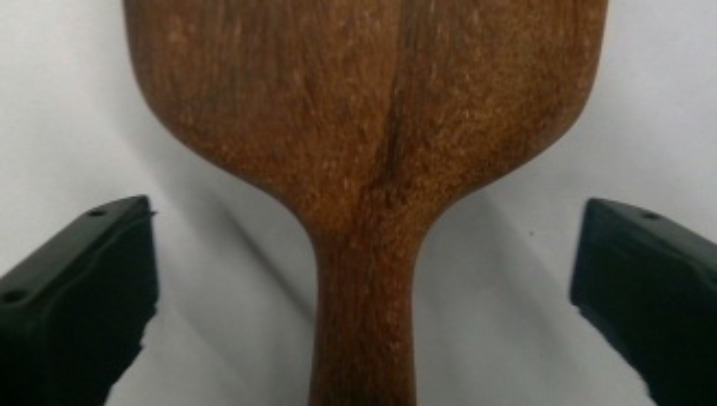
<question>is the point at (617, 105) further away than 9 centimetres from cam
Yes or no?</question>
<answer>Yes</answer>
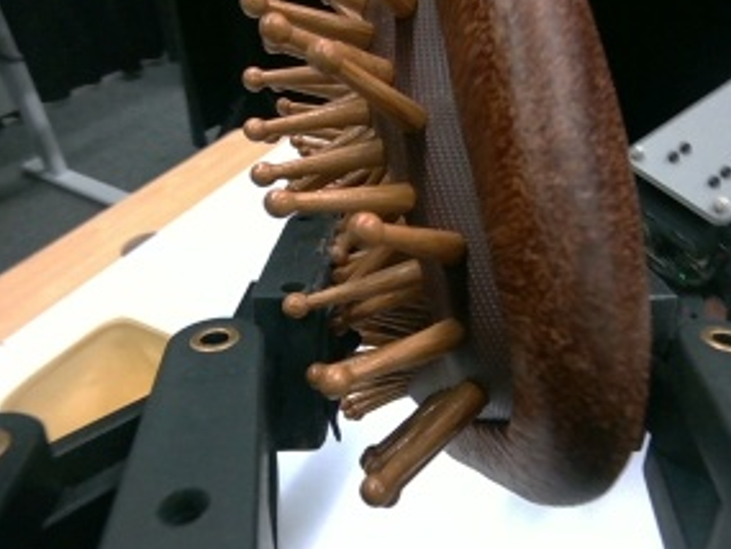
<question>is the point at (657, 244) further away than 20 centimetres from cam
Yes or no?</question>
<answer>Yes</answer>
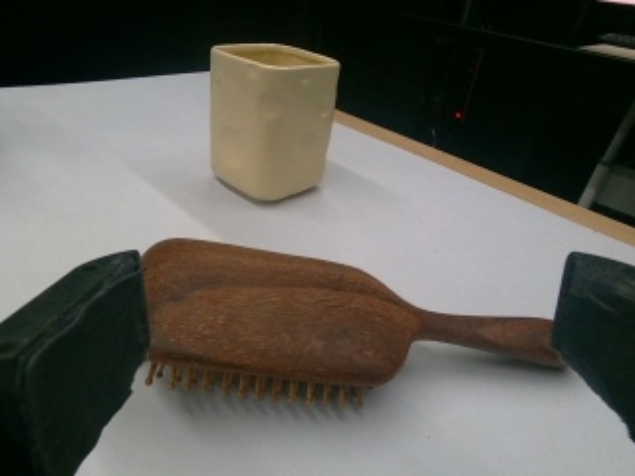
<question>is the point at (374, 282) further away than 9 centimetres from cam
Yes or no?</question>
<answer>Yes</answer>
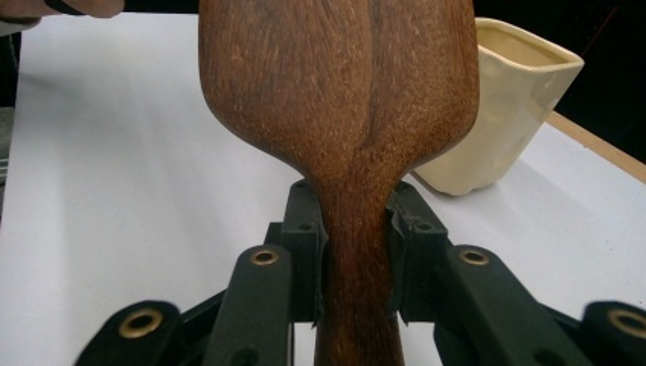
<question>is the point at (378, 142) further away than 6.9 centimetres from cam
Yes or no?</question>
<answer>Yes</answer>
